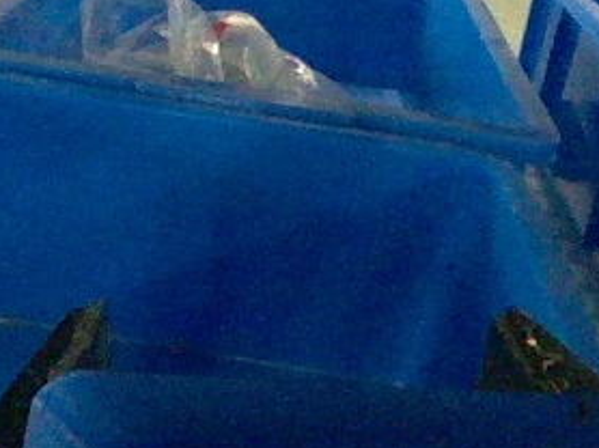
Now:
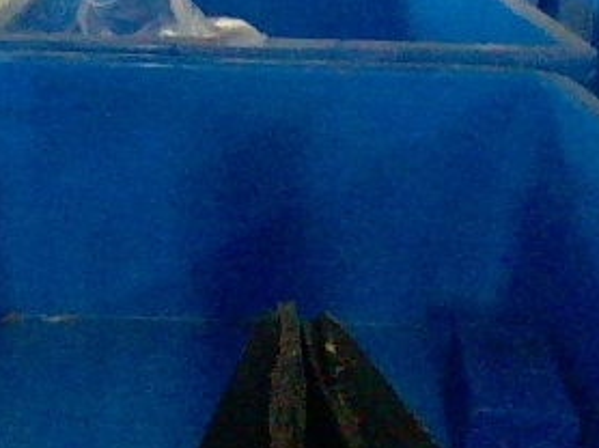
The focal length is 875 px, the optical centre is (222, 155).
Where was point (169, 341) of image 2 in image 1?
hidden
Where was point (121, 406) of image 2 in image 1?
hidden
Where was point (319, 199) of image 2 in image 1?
[260, 247]
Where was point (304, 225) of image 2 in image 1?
[243, 269]
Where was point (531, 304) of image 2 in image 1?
[445, 383]
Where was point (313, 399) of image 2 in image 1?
on the gripper
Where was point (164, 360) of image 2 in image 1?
hidden
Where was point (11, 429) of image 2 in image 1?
out of view
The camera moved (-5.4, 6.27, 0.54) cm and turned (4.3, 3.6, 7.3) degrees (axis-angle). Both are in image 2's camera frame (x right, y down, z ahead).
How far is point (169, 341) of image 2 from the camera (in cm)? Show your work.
In image 1: hidden, so can't triangulate
Depth by eye ≈ 48.5 cm
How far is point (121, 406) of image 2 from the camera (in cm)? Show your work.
In image 1: hidden, so can't triangulate
Depth by eye ≈ 44.0 cm
